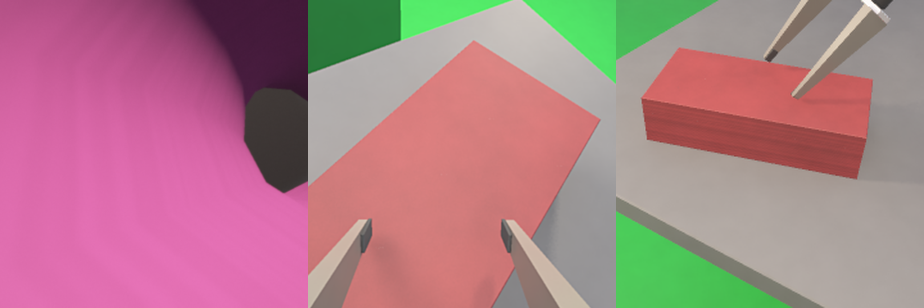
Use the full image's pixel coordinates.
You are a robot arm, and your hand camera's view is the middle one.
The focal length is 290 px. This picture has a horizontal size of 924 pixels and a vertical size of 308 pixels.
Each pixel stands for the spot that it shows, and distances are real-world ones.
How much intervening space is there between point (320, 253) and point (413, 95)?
4.41 inches

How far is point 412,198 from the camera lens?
0.166 metres

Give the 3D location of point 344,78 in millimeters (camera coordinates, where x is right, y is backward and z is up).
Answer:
(-113, -267, 73)

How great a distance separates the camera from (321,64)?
0.672 m

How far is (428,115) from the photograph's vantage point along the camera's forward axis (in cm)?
19.3

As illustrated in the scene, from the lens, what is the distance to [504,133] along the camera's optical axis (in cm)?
19.7

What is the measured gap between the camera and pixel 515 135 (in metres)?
0.198

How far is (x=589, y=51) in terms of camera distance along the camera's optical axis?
50.60 inches

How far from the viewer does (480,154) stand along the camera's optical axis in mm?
187

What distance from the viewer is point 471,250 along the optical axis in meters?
0.160

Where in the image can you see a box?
[418, 208]

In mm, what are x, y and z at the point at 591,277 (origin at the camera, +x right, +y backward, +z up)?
(96, -227, -91)
